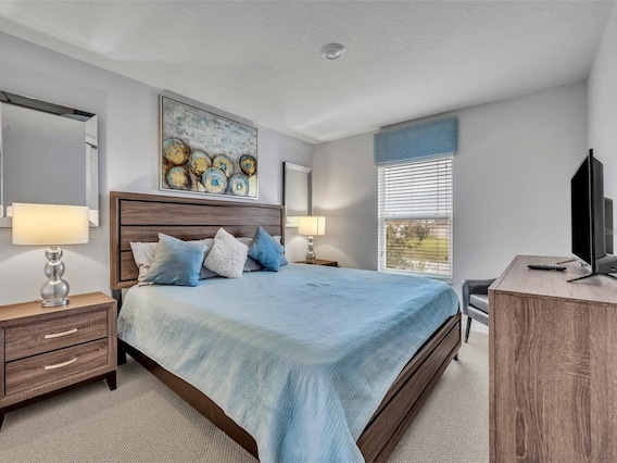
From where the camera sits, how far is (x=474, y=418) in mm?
1931

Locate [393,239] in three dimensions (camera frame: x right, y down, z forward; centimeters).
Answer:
(117, 11, 418)

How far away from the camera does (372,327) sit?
1.51m

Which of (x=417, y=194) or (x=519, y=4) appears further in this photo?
(x=417, y=194)

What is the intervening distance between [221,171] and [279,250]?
1155 mm

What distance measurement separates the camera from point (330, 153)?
4.75 m

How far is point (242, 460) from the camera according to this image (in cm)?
153

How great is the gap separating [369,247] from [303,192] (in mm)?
1343

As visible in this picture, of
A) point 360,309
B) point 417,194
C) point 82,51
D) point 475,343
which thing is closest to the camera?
point 360,309

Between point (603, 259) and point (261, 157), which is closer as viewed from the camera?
point (603, 259)

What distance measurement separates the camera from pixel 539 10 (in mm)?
1951

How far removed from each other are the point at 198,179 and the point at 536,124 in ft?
11.8

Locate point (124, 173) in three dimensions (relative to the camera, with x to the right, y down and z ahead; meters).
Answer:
(-1.69, -0.53, 2.65)

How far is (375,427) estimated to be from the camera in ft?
4.40

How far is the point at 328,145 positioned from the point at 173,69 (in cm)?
268

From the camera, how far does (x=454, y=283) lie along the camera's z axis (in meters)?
3.64

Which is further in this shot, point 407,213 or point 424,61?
point 407,213

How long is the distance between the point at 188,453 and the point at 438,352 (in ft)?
5.59

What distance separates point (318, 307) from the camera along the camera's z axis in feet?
6.07

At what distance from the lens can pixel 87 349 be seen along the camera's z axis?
201 centimetres

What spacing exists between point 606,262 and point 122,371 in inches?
126

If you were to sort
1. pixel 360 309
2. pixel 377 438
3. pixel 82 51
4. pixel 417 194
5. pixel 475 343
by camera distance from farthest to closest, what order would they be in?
pixel 417 194, pixel 475 343, pixel 82 51, pixel 360 309, pixel 377 438

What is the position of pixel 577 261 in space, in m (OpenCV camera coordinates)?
(1.86, 0.21, 2.15)
